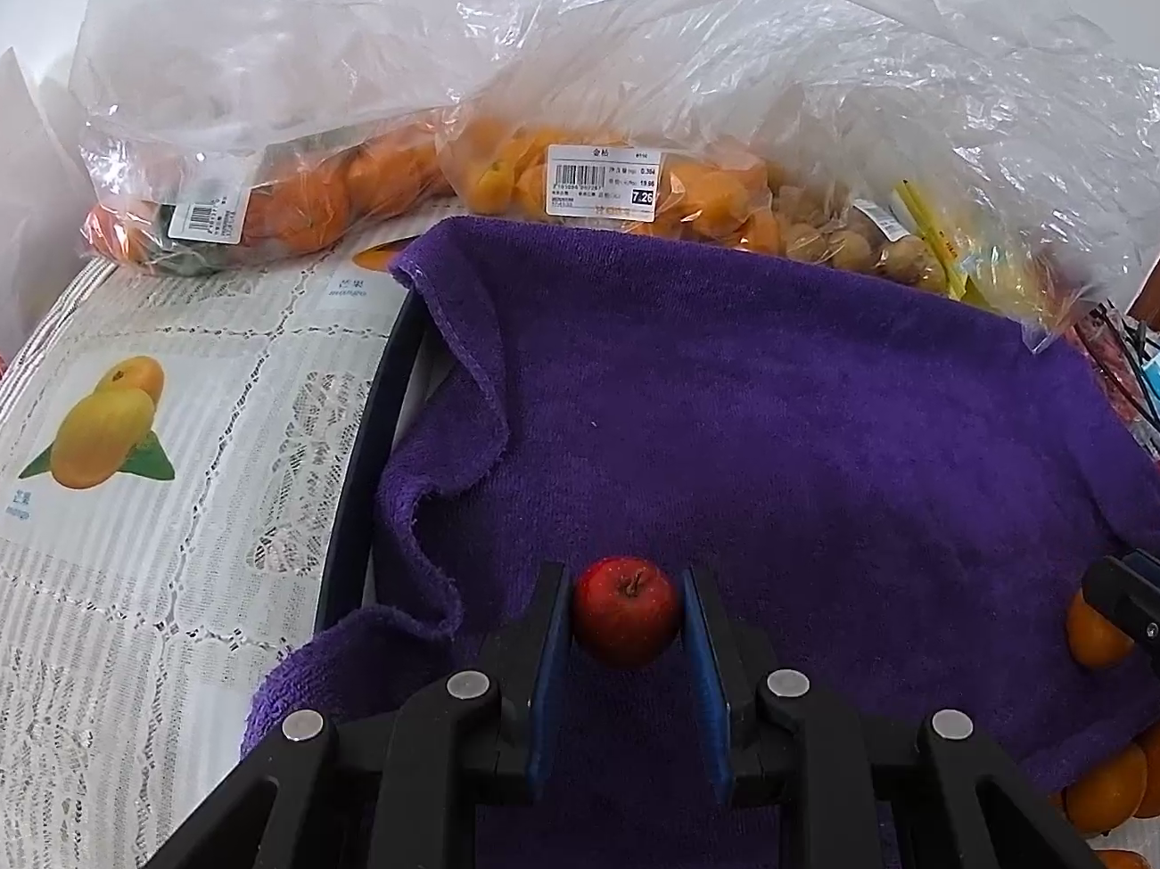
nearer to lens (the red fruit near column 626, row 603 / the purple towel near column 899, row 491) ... the red fruit
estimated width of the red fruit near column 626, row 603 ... 2.4 cm
